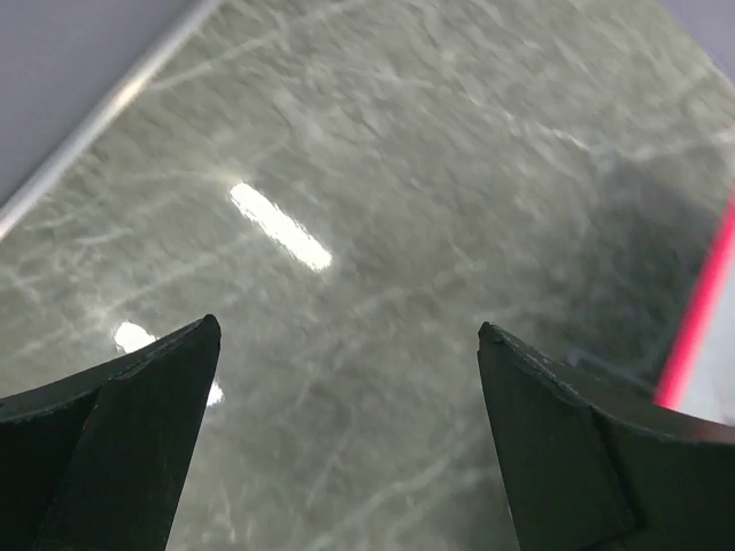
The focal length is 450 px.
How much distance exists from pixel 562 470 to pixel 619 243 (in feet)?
1.22

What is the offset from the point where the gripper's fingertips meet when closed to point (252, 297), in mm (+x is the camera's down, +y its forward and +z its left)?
(-3, 190, 80)

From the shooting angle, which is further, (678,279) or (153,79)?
(678,279)

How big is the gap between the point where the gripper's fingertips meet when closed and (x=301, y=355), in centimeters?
20.6

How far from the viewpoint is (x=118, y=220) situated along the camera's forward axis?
0.32 metres

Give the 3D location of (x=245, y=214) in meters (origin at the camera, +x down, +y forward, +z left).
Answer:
(-0.049, 0.338, 0.091)

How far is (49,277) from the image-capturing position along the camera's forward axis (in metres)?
0.31

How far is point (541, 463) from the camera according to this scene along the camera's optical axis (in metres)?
0.10

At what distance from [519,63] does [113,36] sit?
315mm

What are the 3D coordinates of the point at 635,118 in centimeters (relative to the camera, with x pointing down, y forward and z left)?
(-14.5, 40.2, -24.4)

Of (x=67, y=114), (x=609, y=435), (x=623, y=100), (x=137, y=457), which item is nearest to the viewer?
(x=609, y=435)

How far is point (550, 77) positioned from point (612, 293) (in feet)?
0.65

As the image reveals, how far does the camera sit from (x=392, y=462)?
360 millimetres

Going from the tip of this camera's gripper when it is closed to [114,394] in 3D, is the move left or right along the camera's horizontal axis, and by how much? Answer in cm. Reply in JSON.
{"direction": "left", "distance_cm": 4.4}

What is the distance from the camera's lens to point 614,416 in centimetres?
7.5

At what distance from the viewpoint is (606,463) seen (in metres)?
0.07

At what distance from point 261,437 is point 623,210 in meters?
0.36

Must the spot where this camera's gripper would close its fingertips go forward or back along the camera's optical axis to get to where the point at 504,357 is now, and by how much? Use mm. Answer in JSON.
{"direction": "back", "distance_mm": 27}

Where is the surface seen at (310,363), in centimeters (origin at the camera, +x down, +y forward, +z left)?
(6.6, 34.8, 4.3)

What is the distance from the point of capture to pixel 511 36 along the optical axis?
0.38 meters

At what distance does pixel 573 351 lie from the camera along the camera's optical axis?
391 mm

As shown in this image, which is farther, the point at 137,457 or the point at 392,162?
the point at 392,162

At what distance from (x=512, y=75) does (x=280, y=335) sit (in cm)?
29.1

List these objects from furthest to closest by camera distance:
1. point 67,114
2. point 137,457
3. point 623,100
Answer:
point 623,100
point 67,114
point 137,457

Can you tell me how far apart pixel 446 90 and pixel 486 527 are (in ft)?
1.21

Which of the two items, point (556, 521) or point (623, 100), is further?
point (623, 100)

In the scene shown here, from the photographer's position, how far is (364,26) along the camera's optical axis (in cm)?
35.6
